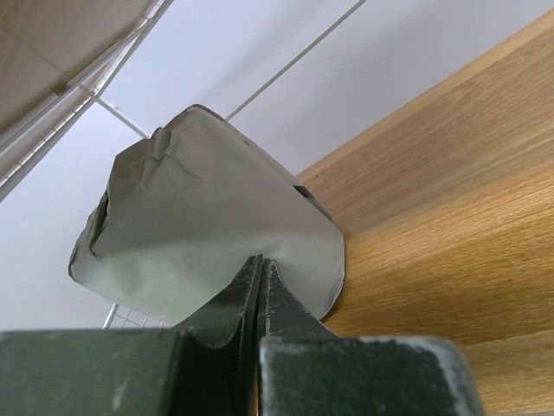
When you look at this picture and think about how far things are from the camera, which would you say is nearer, the spot at 529,125 or the spot at 49,281?
the spot at 529,125
Check whether the spot at 418,294 lies at a greater depth than the spot at 261,321.
yes
Distance of the spot at 210,227 from the lens (cm)?
13.8 centimetres
Estimate how far from the lens the spot at 492,288 is. Answer in cm.
12.3 centimetres
Depth reading at the spot at 410,321 (cm)?
14.0 centimetres
I'm wondering how far the spot at 492,288 is from the spot at 261,321. Answer in cm.
9.3 centimetres
